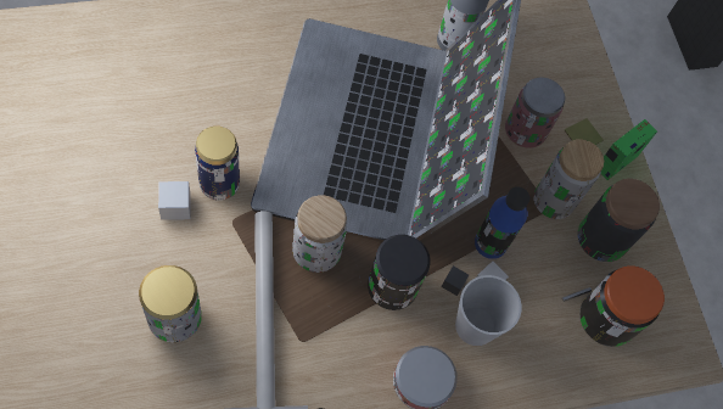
the hammer at <264, 346> depth (from camera) - 1.2 m
point <597, 97> distance from viewpoint - 1.5 m
the bottle at <465, 3> observed depth - 1.4 m
camera-to-cube at <454, 280> distance - 1.3 m
farther of point <365, 93> and point <459, 312> - Point <365, 93>
point <565, 268> depth - 1.4 m
straight-line distance the hammer at <264, 346> to the bottle at <465, 3> - 0.6 m
